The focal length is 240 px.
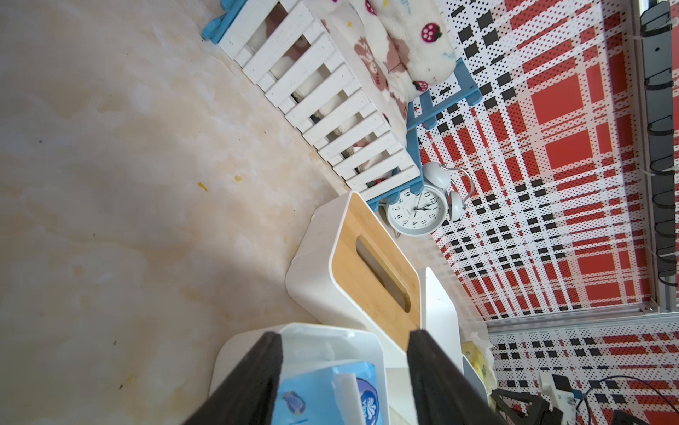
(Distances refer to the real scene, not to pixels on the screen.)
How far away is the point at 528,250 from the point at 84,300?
88.8 centimetres

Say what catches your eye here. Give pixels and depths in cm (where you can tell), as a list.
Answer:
- open white tissue box (331,330)
- bamboo-lidded box (366,220): 27.7 cm
- blue tissue paper pack (331,394): 14.7 cm

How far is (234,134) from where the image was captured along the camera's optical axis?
0.237 m

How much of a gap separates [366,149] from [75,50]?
0.269 metres

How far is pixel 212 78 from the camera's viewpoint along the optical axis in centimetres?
23.6

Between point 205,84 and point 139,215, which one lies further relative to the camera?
point 205,84

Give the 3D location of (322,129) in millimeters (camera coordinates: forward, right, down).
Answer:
(315, -27, -99)

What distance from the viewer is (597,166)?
1.711 feet

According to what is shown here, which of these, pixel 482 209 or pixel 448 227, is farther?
pixel 448 227

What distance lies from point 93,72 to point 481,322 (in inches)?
40.37

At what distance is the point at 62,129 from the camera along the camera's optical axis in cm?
13.8

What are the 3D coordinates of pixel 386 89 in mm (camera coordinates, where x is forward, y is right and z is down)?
(377, 68, -178)

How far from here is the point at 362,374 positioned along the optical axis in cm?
18.6

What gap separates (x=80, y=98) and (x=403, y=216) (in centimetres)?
40.2

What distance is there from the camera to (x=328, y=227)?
24.1cm

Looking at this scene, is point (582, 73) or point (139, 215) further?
point (582, 73)

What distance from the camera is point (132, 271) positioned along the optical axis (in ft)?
0.467

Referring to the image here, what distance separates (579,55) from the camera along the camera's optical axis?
16.70 inches
